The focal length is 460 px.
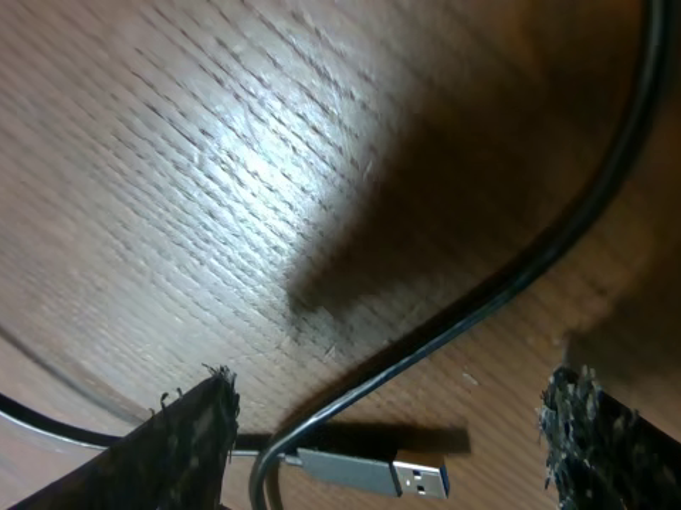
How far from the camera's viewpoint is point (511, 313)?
0.092 metres

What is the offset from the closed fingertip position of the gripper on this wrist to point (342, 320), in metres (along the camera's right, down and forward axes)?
(-0.006, -0.019, 0.011)

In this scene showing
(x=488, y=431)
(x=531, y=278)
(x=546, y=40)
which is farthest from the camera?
(x=488, y=431)

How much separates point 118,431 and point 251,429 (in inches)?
2.07

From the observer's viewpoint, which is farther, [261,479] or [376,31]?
[261,479]

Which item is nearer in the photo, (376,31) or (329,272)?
(376,31)

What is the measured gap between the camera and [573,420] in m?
0.078

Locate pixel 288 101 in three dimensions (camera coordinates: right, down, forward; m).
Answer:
(-0.009, -0.027, 0.082)

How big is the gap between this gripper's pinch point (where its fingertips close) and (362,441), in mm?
36

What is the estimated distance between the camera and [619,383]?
0.306 ft

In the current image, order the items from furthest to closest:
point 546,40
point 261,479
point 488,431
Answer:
1. point 261,479
2. point 488,431
3. point 546,40

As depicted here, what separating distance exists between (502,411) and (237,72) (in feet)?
0.304

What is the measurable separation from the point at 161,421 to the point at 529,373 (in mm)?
74

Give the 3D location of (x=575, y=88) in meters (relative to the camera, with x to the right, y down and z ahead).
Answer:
(0.036, -0.026, 0.068)

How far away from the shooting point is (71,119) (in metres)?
0.098

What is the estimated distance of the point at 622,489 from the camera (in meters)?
0.062

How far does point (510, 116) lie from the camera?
7.3cm

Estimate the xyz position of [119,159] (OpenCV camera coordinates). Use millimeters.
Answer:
(-46, -20, 100)

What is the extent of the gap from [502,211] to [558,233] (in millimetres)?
11

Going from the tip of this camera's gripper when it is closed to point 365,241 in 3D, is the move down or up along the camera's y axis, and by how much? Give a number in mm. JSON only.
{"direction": "up", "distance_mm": 37}

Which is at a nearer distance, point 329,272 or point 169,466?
point 169,466

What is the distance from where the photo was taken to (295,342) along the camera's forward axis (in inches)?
4.47

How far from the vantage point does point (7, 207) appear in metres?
0.117

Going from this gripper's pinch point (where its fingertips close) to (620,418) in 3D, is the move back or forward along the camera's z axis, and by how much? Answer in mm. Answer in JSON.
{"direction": "back", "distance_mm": 23}

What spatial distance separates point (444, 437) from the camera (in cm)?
11.7

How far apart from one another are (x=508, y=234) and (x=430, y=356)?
0.116 feet

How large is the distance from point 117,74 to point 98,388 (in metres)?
0.101
